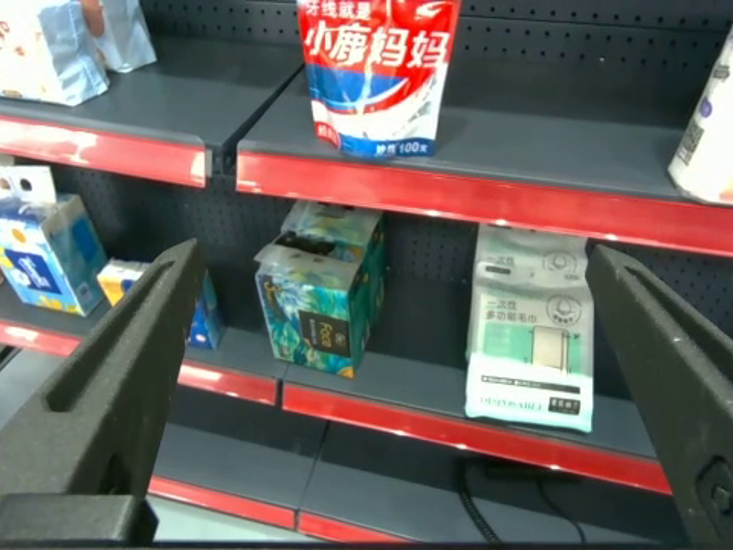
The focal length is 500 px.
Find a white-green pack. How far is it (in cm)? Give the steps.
Position in the image: (530, 330)
Edge pixels: (468, 323), (593, 333)
Size in pixels = sqrt((593 - 468)**2 + (333 - 323)**2) = 125 px
Real size ~ 17.2 cm
Distance from the camera = focal length * real size / size in pixels = 500 * 17.2 / 125 = 68.8 cm
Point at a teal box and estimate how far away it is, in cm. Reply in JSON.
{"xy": [316, 283], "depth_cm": 62.7}
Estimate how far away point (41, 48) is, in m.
0.494
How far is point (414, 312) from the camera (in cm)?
82.2
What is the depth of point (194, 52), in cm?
65.4
